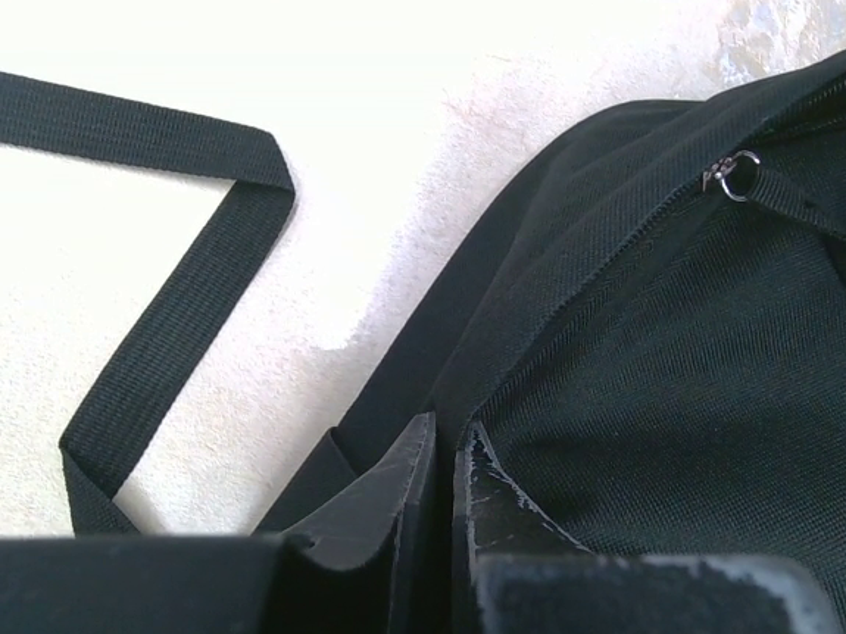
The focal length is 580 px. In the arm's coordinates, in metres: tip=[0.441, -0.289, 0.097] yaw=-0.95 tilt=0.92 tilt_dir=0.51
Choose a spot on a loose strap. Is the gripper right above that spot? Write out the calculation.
Loose strap: at (175, 303)
Where the gripper would land: (448, 431)
Error right in the picture ≈ -0.093 m
Error up in the picture ≈ 0.041 m
Picture right, in the arm's axes = (cos(yaw), sin(yaw)) = (cos(-0.95), sin(-0.95)) = (0.582, -0.813)
Picture up, in the arm's axes = (-sin(yaw), cos(yaw)) = (0.813, 0.582)
Move = error right × picture right + error up × picture up = -0.093 × (0.582, -0.813) + 0.041 × (0.813, 0.582) = (-0.021, 0.099) m
Goal = tip + move = (0.441, -0.289) + (-0.021, 0.099) = (0.420, -0.190) m
Distance to move = √((-0.021)² + 0.099²) = 0.101 m
Lined up (within 0.02 m)? 0.101 ≥ 0.02, so no
